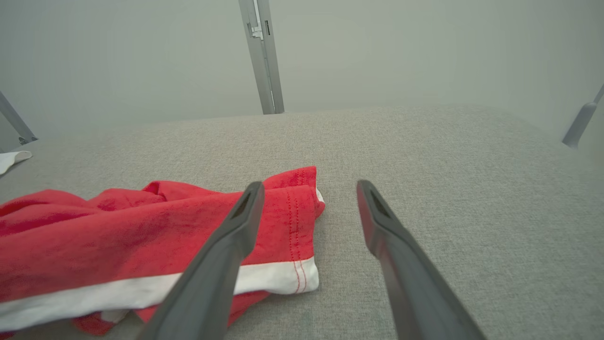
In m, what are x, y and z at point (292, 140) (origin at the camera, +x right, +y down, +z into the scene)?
(-0.015, -0.043, 0.339)

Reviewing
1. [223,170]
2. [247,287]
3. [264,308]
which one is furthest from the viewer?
[223,170]

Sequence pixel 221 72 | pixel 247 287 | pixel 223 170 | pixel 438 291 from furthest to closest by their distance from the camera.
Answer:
pixel 221 72 > pixel 223 170 > pixel 247 287 > pixel 438 291

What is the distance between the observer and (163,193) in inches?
7.56

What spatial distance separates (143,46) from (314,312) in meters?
0.839

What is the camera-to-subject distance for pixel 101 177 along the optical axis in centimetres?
30.6

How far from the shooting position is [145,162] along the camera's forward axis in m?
0.325

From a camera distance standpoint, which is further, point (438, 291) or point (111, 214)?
point (111, 214)

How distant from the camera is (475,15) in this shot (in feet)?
1.838

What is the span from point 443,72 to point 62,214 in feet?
2.638

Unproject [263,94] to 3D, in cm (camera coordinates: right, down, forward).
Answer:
(-12.6, -23.7, 73.5)

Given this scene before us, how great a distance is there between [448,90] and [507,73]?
0.154 metres

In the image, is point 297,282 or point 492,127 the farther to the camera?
point 492,127

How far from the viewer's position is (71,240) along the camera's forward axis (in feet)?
0.435

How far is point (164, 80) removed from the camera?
726mm

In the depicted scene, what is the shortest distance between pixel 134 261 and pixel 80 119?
1.031 metres

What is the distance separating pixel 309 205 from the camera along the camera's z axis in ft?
0.560

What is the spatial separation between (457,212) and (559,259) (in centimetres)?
7.6

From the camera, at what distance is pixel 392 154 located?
0.292 metres

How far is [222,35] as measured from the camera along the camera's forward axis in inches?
25.12

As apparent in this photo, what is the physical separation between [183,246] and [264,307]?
0.233 feet

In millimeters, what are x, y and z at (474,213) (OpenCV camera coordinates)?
(156, 40, 209)

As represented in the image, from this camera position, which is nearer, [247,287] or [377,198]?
[377,198]
